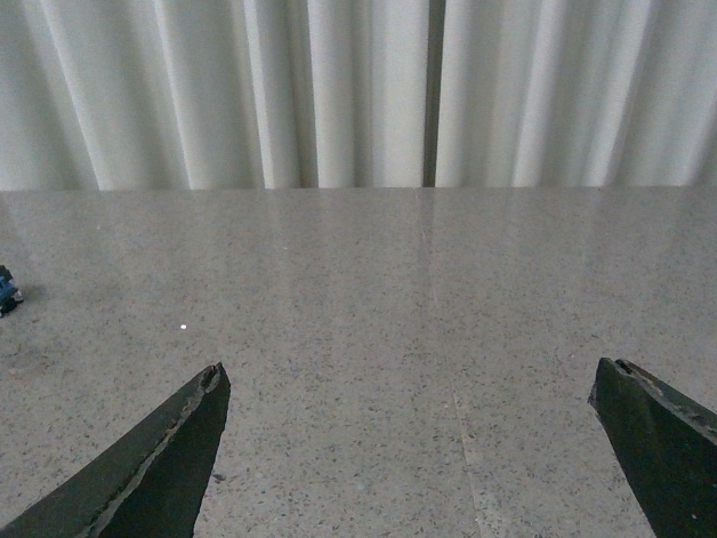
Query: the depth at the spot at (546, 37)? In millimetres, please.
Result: 596
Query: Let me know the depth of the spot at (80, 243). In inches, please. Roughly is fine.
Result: 21
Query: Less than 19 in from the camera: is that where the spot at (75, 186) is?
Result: No.
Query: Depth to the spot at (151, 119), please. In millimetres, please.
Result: 675
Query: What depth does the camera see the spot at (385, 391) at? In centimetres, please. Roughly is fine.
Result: 32
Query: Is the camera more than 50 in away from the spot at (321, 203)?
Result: No.
